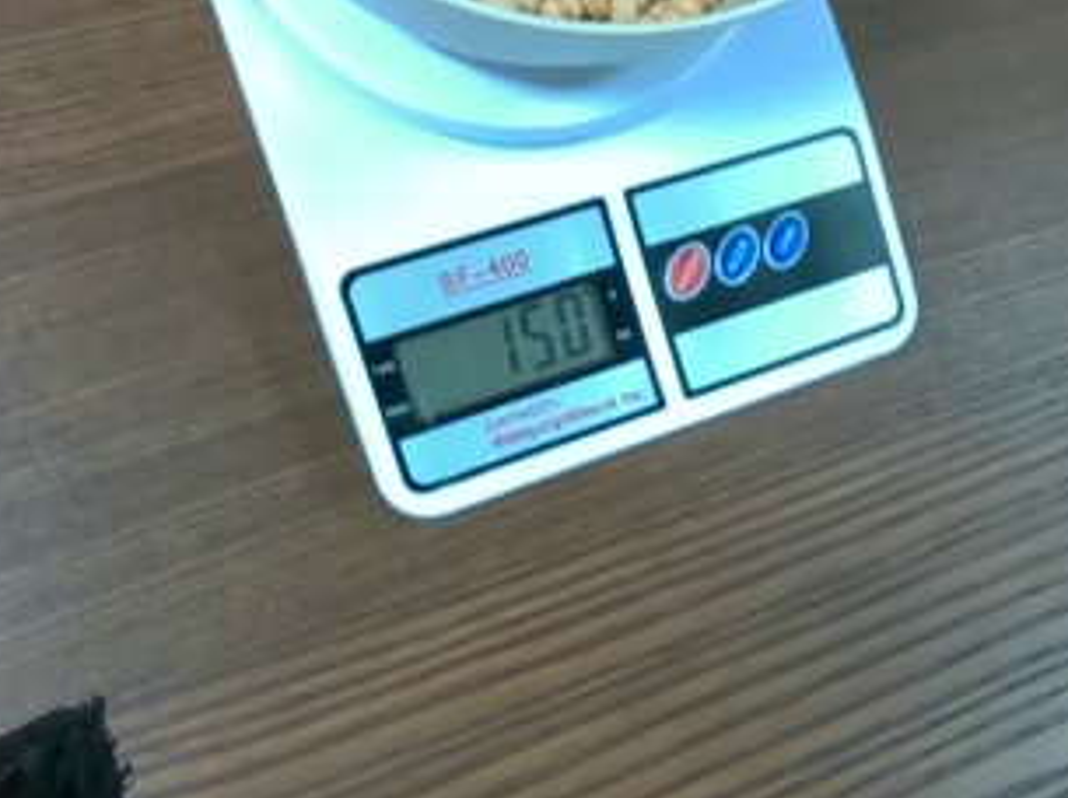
The longest measurement of the display is around 0.051 m.
Width-wise, the display comes in at 0.021 m.
Looking at the white bowl and the scale, the one further back is the scale.
